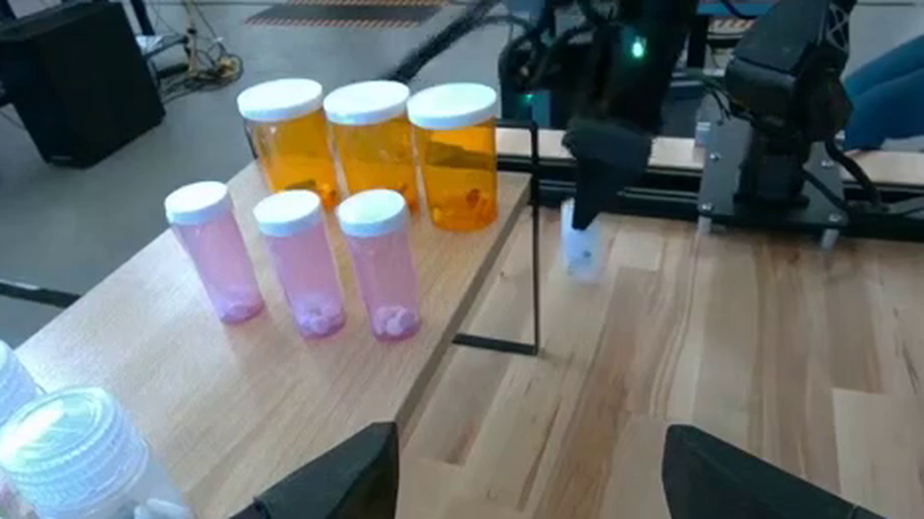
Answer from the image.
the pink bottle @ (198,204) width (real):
0.023 metres
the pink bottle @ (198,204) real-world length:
0.065 metres
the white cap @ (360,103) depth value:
0.328 metres
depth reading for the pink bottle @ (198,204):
0.267 metres
